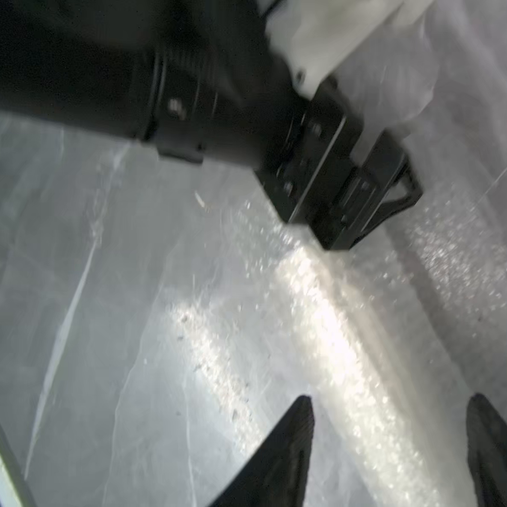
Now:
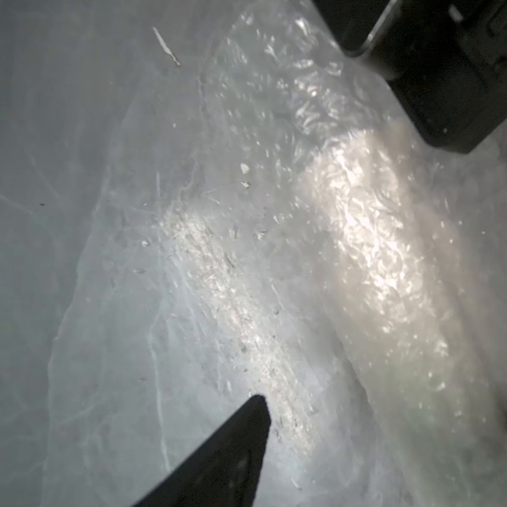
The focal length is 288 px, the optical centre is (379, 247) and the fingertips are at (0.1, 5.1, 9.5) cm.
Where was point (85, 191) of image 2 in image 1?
[149, 291]
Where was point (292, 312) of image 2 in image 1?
[279, 355]
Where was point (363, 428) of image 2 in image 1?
[331, 436]
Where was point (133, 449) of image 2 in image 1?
[167, 468]
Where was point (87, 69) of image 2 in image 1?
[156, 220]
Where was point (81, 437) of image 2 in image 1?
[132, 463]
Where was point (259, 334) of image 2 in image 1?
[257, 373]
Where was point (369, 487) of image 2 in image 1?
[339, 484]
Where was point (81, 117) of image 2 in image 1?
[150, 247]
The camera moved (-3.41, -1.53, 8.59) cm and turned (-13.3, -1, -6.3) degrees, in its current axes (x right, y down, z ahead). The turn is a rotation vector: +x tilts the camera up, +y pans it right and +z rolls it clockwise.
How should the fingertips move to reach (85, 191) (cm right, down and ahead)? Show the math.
In image 1: (149, 291)
Lens distortion: small
Corrected for the turn = (149, 291) rotated by (13.3, 1, 6.3) degrees = (157, 199)
Disparity in x = 157 − 85 = 72 px
Pixels from centre = 157 − 379 = -222 px
Depth = (focal length × move right − pixels from centre × move ahead) ÷ disparity = (288 × (-3.41) − (-222) × 8.59) ÷ 72 = (-982.08 − (-1906.98)) ÷ 72 = 924.9 ÷ 72 = 12.8 cm
Right of the camera ≈ -13.2 cm
Down from the camera ≈ -2.3 cm
Offset = (right, down, depth) − fingertips = (-13.2, -2.3, 12.8) − (0.1, 5.1, 9.5) = (-13.3, -7.4, 3.3) cm
Is that point where the fingertips would close? no
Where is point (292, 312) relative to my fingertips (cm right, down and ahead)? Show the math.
In image 1: (279, 355)
Lens distortion: small, but non-square pixels can throw off triangulation
Depth ≈ 14.5 cm
Right of the camera ≈ -4.4 cm
Down from the camera ≈ 3.1 cm
Offset = (right, down, depth) − fingertips = (-4.4, 3.1, 14.5) − (0.1, 5.1, 9.5) = (-4.5, -2.0, 5.0) cm
Is that point where the fingertips would close? no
